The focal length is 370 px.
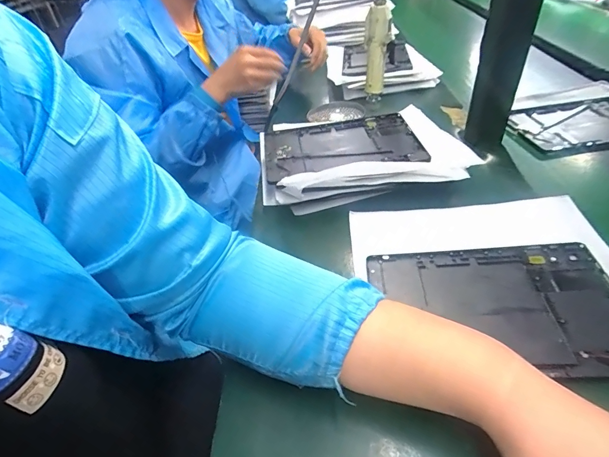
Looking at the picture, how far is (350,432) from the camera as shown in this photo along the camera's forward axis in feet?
0.987

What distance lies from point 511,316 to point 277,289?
0.234m

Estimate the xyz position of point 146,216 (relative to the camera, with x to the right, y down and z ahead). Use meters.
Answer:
(-0.124, -0.009, 0.291)

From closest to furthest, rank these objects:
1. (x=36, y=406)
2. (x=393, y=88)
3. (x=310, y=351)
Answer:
(x=36, y=406)
(x=310, y=351)
(x=393, y=88)

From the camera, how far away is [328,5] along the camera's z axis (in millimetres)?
1125

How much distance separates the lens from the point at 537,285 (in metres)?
0.387

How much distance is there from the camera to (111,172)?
26.8 cm

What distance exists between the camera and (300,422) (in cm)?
31.4

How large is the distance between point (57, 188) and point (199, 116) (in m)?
0.450

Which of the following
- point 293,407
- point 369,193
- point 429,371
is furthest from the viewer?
point 369,193

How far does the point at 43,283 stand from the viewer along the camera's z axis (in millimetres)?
225

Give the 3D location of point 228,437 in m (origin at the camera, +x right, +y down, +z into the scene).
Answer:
(-0.065, 0.179, 0.317)

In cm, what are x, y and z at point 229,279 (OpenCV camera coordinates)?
(-6.8, 4.6, 33.5)

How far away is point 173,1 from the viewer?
694mm

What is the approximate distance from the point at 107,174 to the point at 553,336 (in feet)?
1.328

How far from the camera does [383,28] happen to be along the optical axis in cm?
61.3

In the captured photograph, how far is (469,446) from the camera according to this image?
27.0cm

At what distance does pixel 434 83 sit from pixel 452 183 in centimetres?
42.2

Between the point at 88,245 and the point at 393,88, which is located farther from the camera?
the point at 393,88

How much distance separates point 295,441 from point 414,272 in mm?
224

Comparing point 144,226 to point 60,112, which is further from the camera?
point 144,226

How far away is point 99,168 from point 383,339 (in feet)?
0.796

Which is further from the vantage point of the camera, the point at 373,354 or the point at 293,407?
the point at 293,407
